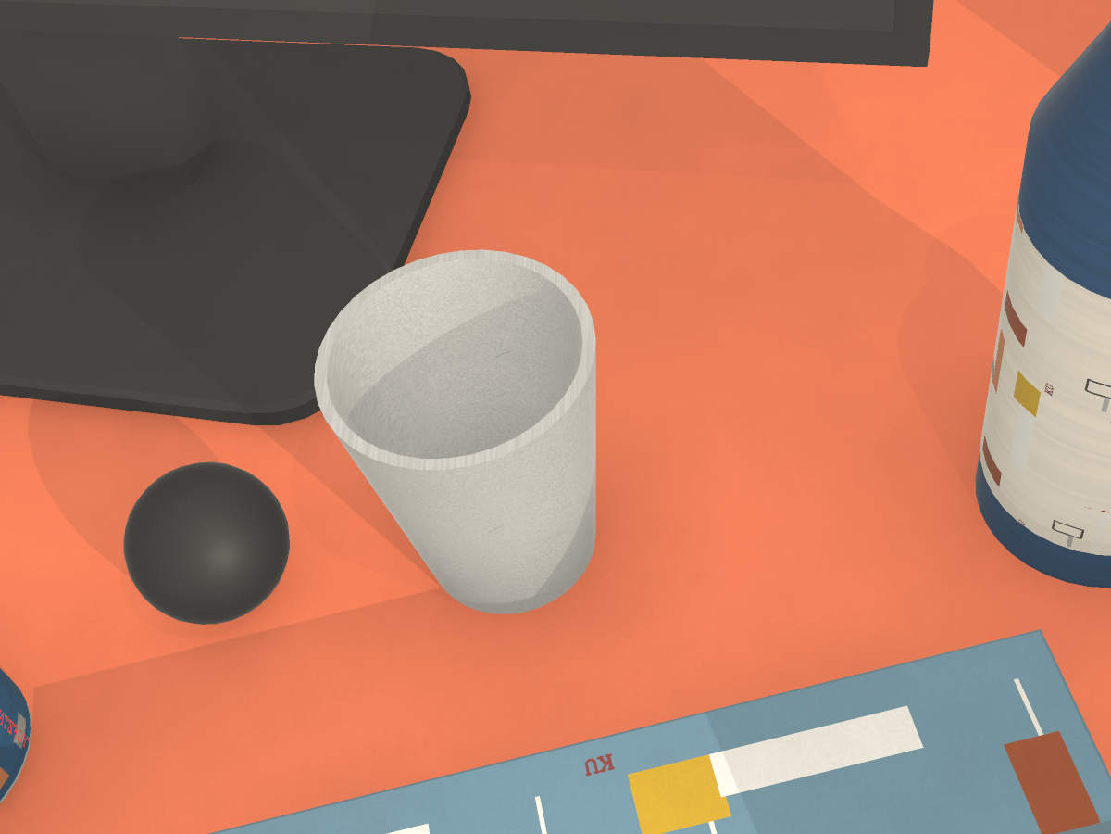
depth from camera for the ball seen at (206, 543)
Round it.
14 in

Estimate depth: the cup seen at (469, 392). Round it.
15 in

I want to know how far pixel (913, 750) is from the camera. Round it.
11 in

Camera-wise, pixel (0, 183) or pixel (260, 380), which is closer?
Pixel (260, 380)

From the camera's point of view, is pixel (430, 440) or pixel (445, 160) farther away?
Pixel (445, 160)

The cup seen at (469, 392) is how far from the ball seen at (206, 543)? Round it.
3 in

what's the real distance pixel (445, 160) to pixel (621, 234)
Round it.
3 in

